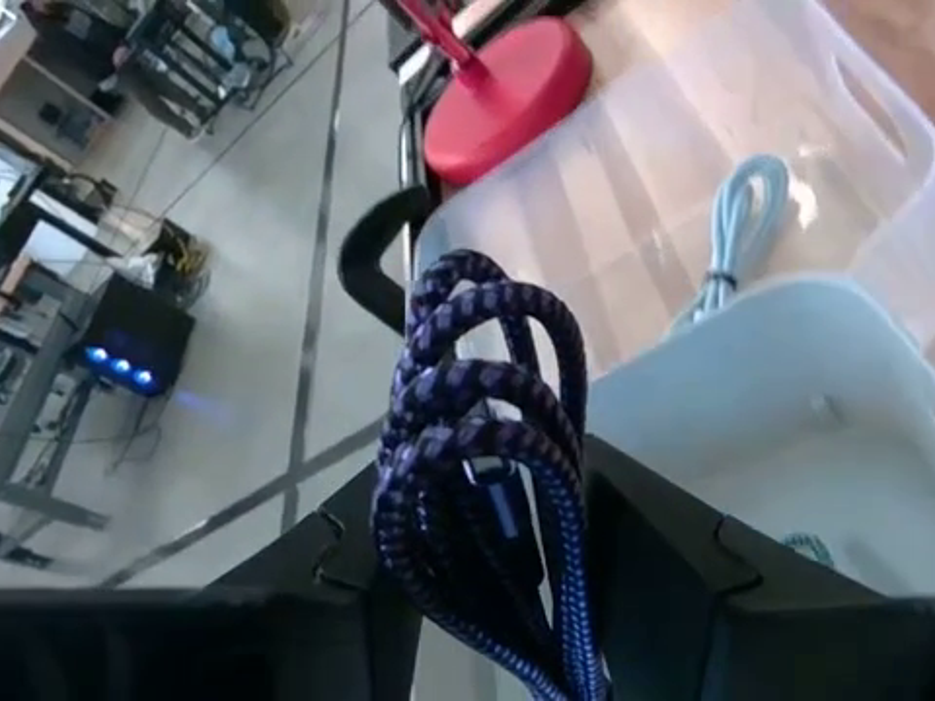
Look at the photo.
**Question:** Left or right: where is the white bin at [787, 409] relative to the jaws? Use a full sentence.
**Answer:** With respect to the fingers, the white bin at [787, 409] is located on the right.

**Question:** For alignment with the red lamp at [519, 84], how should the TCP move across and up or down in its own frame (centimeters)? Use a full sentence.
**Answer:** To line the gripper up with the red lamp at [519, 84] in its own frame, it should move 3.5 cm to the right and 8.7 cm up.

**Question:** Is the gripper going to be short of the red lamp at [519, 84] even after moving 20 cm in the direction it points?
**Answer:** Yes

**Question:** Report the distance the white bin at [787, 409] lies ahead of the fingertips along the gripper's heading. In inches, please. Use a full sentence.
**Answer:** Counting only the direction the gripper points, the white bin at [787, 409] is ahead of the jaw tips by 3.9 in.

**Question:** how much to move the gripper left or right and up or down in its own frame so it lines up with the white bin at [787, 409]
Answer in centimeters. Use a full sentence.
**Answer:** To line the gripper up with the white bin at [787, 409] in its own frame, it should move 10.3 cm to the right and 3.5 cm down.

